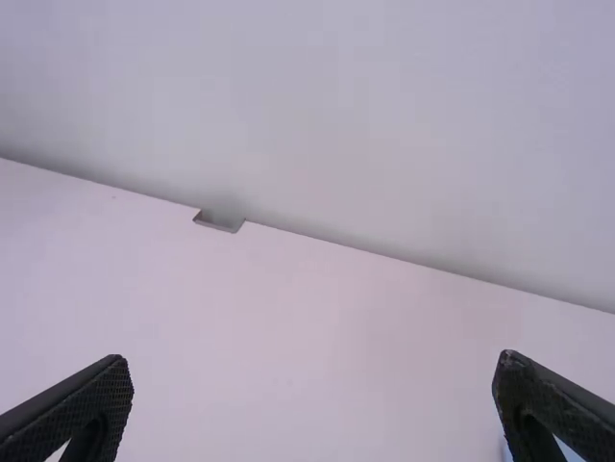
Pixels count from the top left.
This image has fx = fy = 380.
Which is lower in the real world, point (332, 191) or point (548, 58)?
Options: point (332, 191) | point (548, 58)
point (332, 191)
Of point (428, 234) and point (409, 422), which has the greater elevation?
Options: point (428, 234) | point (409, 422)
point (428, 234)
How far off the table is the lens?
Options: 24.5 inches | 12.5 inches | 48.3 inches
12.5 inches
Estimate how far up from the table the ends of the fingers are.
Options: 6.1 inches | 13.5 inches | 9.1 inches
9.1 inches
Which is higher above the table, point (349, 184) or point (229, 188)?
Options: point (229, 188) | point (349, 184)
point (349, 184)
